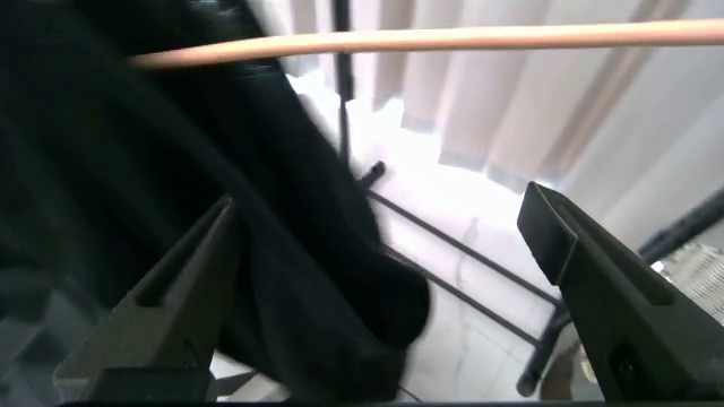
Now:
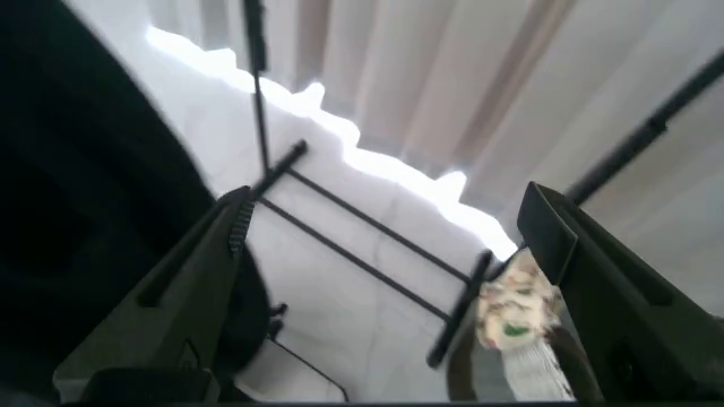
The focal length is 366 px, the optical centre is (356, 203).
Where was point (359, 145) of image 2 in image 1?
[439, 160]
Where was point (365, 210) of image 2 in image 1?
[446, 229]
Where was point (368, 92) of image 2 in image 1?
[449, 110]
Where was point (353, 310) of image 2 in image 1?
[437, 330]
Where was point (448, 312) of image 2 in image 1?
[538, 337]
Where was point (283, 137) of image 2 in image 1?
[363, 156]
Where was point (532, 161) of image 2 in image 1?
[633, 178]
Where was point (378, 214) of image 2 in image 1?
[458, 233]
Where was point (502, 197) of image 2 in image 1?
[597, 215]
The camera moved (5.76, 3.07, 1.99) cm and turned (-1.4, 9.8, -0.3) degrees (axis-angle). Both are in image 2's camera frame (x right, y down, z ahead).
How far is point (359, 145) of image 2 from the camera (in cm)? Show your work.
Same point in image 1: (439, 160)
Lens distortion: small
With the camera's turn undone = (439, 160) rotated by (1.4, -9.8, 0.3) degrees = (375, 152)
Shift in x = 375 − 359 = 16 px
Pixels from centre = 375 − 356 = 19 px
Depth = (focal length × move right − pixels from centre × move ahead) ÷ shift = (366 × 5.76 − 19 × 1.99) ÷ 16 = (2108.16 − 37.81) ÷ 16 = 2070.35 ÷ 16 = 129.4 cm
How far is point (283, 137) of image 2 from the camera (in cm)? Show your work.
Same point in image 1: (363, 156)
Lens distortion: small
With the camera's turn undone = (363, 156) rotated by (1.4, -9.8, 0.3) degrees = (300, 146)
Shift in x = 300 − 283 = 17 px
Pixels from centre = 300 − 356 = -56 px
Depth = (focal length × move right − pixels from centre × move ahead) ÷ shift = (366 × 5.76 − (-56) × 1.99) ÷ 17 = (2108.16 − (-111.44)) ÷ 17 = 2219.6 ÷ 17 = 130.6 cm
